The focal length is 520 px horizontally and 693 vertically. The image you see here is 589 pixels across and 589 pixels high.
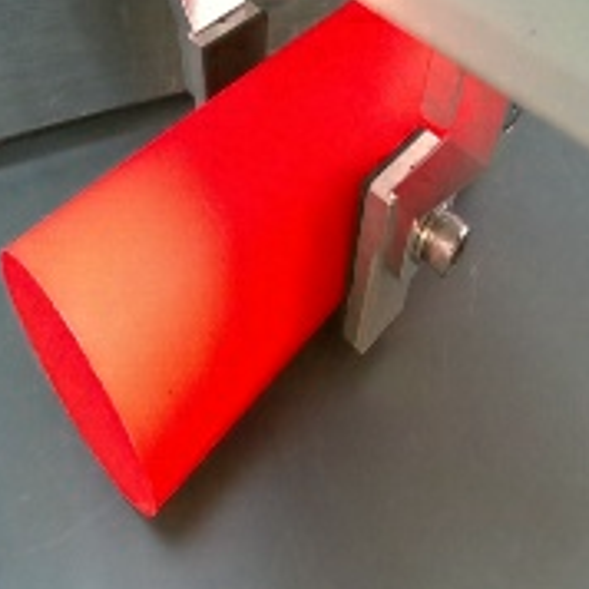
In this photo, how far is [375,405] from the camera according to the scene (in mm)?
137

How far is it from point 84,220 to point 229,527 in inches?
2.37

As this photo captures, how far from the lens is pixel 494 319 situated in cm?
15.5

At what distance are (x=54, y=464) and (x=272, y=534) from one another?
0.055m

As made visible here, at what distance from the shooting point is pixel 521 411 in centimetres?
13.9

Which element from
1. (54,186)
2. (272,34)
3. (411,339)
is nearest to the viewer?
(411,339)

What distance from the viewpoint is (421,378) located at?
0.142m

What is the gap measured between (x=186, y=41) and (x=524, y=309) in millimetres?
114

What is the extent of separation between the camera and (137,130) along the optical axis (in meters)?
0.191

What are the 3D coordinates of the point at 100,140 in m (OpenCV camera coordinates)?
(-0.070, -0.042, 0.187)

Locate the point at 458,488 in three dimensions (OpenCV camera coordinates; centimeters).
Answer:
(4.0, 3.5, 12.6)

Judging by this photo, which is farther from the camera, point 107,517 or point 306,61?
point 306,61

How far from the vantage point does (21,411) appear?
0.421 feet

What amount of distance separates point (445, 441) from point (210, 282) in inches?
2.71

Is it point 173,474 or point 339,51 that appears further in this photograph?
point 339,51

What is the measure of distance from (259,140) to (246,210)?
15 millimetres

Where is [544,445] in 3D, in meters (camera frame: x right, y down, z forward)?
(0.064, 0.029, 0.134)

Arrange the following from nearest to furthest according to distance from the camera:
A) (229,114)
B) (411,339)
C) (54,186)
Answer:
(229,114), (411,339), (54,186)

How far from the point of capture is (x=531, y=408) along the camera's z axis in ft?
0.457

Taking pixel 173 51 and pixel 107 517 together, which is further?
pixel 173 51

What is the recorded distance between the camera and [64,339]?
10.1cm

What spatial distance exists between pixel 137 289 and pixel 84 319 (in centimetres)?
1.1

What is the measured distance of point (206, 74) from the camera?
0.482 ft
